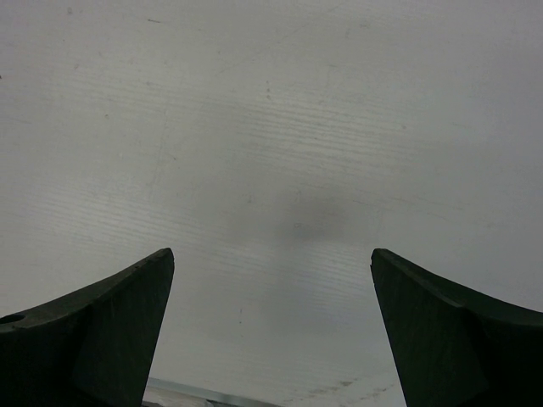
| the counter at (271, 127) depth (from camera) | 0.241 m. |
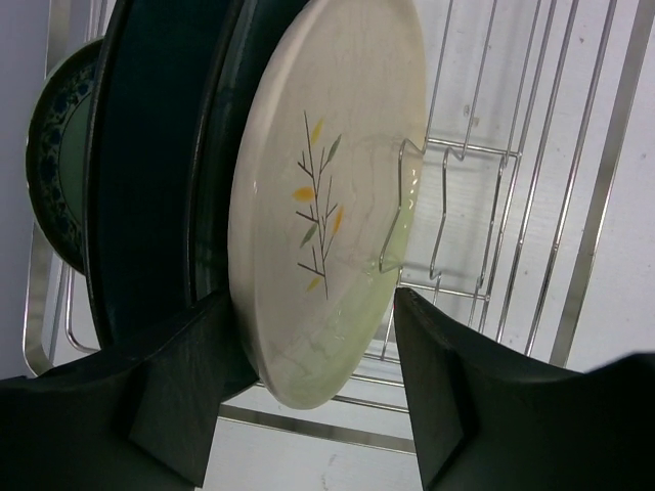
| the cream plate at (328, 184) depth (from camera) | 0.163 m. |
